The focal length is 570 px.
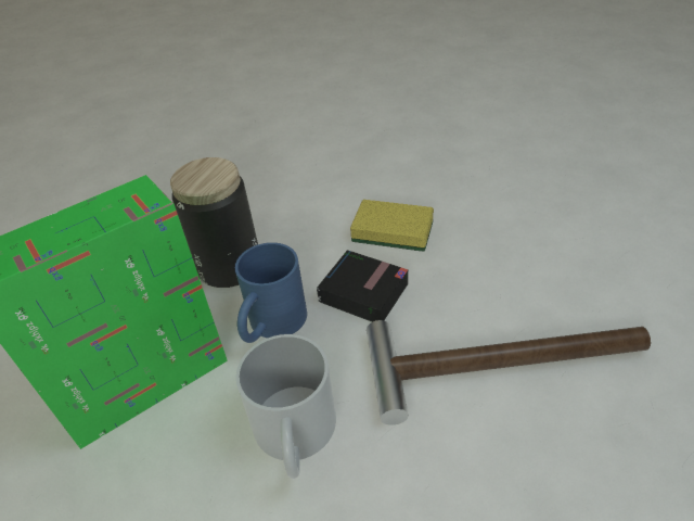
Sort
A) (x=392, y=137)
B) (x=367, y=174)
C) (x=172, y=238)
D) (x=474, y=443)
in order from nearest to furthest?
(x=172, y=238)
(x=474, y=443)
(x=367, y=174)
(x=392, y=137)

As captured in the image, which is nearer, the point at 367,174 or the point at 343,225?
the point at 343,225

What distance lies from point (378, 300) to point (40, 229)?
0.338 metres

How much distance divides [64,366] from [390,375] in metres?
0.293

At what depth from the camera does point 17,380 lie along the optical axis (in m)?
0.611

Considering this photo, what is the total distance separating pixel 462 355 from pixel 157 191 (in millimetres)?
327

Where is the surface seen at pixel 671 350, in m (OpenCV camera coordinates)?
(0.335, 0.092, 0.582)

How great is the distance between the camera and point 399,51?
1176 mm

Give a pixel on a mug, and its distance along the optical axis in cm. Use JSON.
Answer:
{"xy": [272, 299], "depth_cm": 58.7}

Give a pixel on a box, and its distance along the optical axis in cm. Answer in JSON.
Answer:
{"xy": [105, 308], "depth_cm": 47.9}

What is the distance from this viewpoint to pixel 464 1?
4.478ft

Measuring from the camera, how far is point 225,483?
0.509m

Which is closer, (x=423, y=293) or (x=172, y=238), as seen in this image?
(x=172, y=238)

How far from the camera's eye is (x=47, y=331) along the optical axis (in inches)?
17.91

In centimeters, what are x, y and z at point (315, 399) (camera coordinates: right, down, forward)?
(-2.7, 11.7, 47.6)

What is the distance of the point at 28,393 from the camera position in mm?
597

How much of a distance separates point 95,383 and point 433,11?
45.61 inches

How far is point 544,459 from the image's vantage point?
0.505 metres

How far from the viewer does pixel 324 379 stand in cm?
48.4
